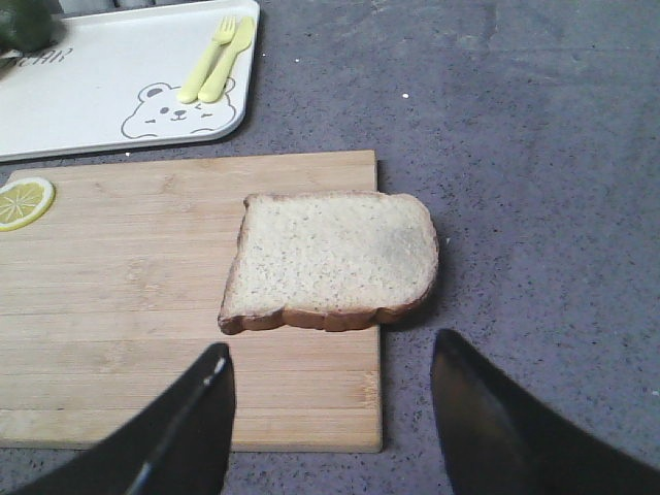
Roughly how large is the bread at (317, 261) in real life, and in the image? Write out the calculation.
True span ~ 13.6 cm
Edge pixels: (232, 264), (438, 258)
Span in the image = sqrt((438 - 232)**2 + (264 - 258)**2) = 206 px
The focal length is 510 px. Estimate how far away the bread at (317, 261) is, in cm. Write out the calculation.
Distance from the camera = focal length * true span / span in the image = 510 * 13.6 / 206 = 33.7 cm
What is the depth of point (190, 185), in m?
0.42
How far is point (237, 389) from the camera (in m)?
0.30
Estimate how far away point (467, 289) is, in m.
0.35
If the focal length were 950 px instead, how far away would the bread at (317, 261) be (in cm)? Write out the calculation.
Distance from the camera = focal length * true span / span in the image = 950 * 13.6 / 206 = 62.7 cm
